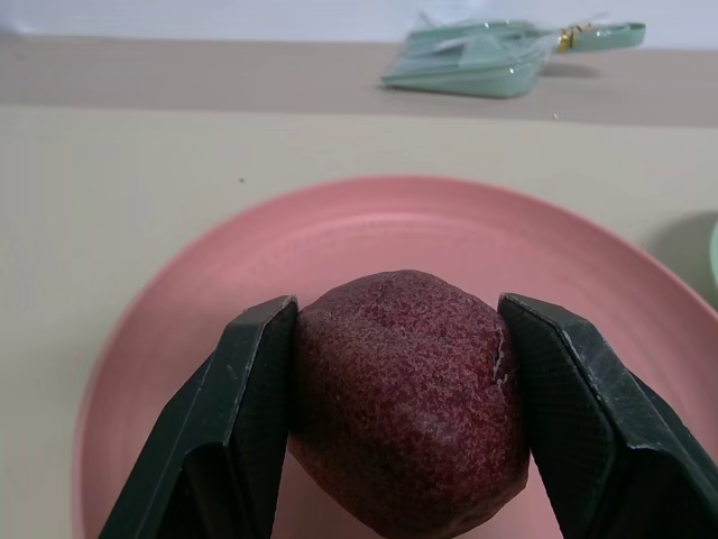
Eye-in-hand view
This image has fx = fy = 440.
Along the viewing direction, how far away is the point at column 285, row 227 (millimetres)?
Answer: 186 millimetres
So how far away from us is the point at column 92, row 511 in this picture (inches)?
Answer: 4.0 inches
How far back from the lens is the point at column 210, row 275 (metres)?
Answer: 0.165 metres
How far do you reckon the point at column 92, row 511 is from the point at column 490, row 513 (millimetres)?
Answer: 88 millimetres
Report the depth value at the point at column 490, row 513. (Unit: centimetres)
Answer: 7.6 centimetres
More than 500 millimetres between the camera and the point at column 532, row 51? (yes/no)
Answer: no
